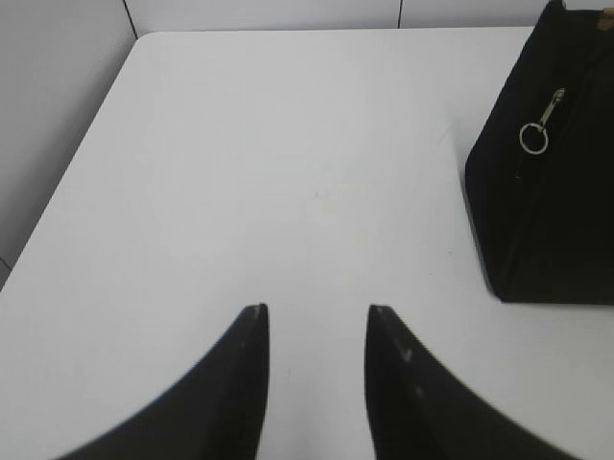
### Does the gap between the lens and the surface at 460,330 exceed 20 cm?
yes

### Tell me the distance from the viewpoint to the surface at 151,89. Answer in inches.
about 20.6 in

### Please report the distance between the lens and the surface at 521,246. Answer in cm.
about 30.7 cm

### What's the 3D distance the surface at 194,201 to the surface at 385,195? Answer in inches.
about 6.4 in

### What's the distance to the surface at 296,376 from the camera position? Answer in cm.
about 29.7 cm

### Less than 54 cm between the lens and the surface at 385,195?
yes

